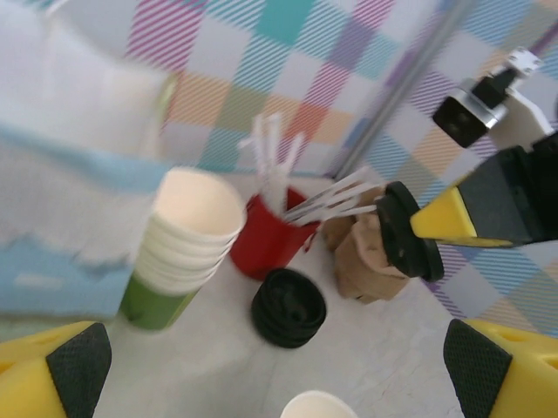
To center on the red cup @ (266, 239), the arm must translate left.
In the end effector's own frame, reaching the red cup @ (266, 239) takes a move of 10 mm to the left, 164 mm down and 326 mm forward.
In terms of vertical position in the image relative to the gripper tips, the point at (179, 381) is further down.
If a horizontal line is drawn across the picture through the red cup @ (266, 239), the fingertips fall below it.
